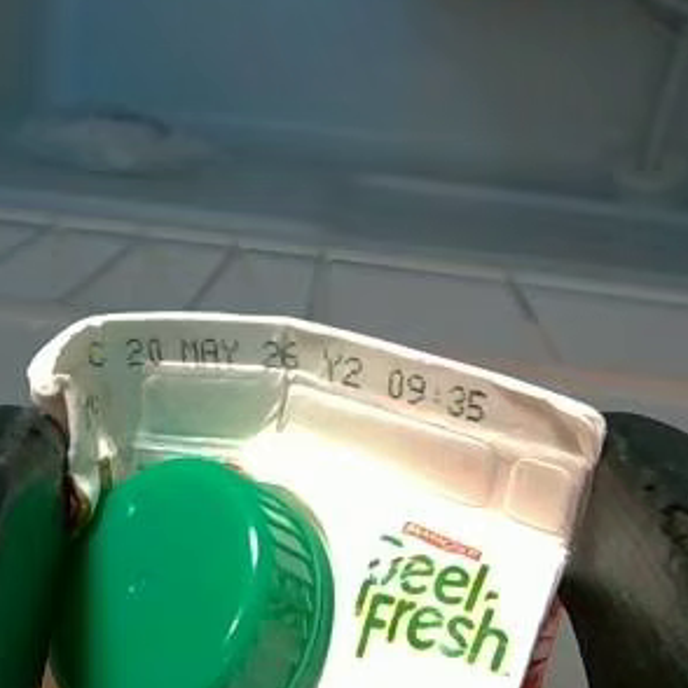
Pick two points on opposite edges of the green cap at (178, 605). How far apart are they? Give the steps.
Real span ~ 2.4 cm
Edge pixels: (72, 578), (326, 644)
Span in pixels = sqrt((326 - 72)**2 + (644 - 578)**2) = 262 px
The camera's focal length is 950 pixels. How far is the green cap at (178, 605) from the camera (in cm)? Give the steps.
Depth = focal length * real span / span in pixels = 950 * 2.4 / 262 = 8.7 cm
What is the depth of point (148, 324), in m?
0.098
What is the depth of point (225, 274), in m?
0.264
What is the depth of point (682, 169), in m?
0.393
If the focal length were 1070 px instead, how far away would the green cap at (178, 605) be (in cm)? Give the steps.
Depth = focal length * real span / span in pixels = 1070 * 2.4 / 262 = 9.8 cm
